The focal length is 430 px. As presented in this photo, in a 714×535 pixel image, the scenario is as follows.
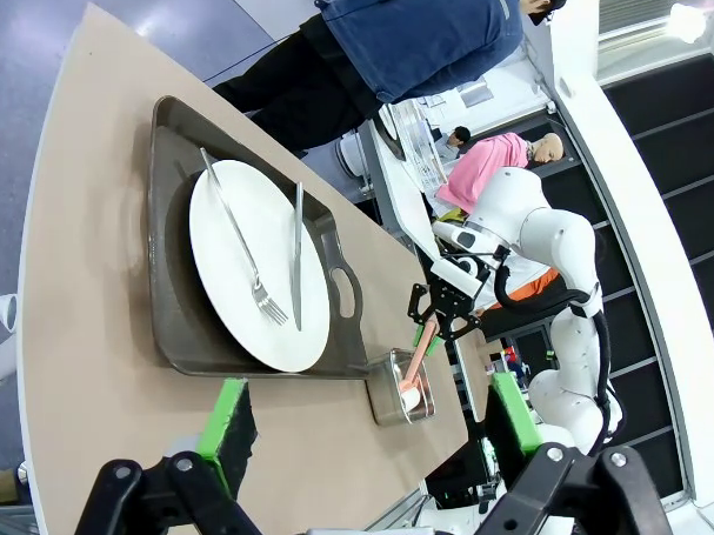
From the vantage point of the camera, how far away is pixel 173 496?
0.087 meters

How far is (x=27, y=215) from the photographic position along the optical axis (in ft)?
0.769

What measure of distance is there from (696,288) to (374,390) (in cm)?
417.2

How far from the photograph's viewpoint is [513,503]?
0.248 ft

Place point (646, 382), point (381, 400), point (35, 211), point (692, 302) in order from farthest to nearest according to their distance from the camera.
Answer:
point (646, 382) > point (692, 302) > point (381, 400) > point (35, 211)

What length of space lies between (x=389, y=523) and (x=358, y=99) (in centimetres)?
113.0

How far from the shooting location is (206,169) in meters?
0.423

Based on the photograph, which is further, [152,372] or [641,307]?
[641,307]

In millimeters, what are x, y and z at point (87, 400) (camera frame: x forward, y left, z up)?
(239, 182, -89)

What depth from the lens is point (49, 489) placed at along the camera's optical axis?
184 millimetres

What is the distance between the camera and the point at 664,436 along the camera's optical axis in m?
3.356

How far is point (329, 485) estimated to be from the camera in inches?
18.20

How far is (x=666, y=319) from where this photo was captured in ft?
10.975

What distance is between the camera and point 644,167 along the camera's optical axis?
3596 millimetres

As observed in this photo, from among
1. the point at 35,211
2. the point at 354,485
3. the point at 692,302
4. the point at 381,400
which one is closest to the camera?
the point at 35,211

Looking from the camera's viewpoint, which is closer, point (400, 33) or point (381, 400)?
point (381, 400)

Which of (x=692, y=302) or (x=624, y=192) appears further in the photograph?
(x=624, y=192)

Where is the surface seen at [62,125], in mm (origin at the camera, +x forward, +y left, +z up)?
(280, 243, 117)

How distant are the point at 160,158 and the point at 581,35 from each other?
4.185m

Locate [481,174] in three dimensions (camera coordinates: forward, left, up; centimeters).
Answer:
(246.8, -75.2, 56.2)

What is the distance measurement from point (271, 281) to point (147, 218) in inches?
7.44

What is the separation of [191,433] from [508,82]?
463.0 cm

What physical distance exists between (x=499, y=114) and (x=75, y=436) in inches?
181.55
